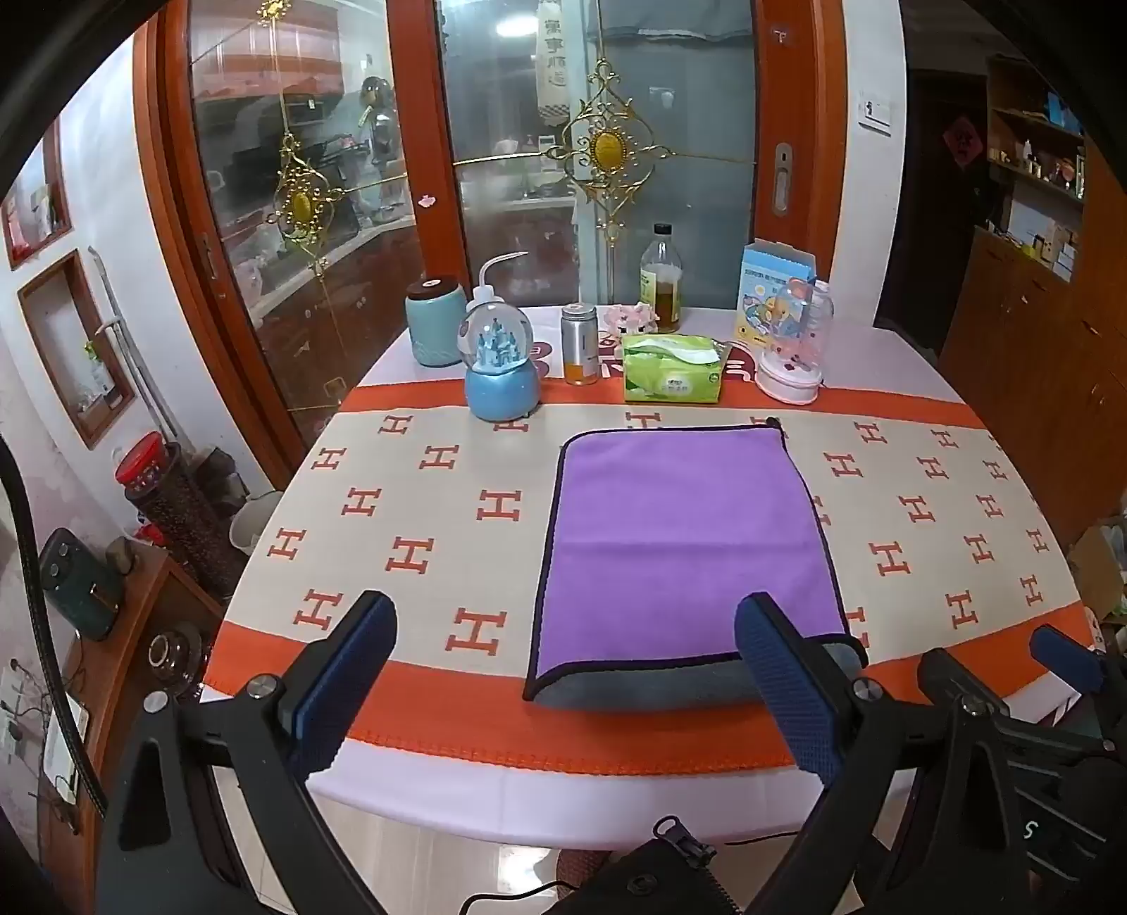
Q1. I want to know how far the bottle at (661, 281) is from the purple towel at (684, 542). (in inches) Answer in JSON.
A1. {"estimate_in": 19.0}

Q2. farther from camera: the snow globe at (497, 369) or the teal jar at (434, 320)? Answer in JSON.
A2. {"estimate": "teal jar"}

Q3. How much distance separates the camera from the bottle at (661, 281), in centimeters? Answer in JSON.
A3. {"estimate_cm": 68.1}

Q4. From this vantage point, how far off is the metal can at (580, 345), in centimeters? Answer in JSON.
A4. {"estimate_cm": 59.6}

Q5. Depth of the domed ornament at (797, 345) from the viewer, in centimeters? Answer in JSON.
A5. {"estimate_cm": 53.5}

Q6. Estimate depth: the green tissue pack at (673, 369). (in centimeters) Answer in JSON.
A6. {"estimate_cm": 55.2}

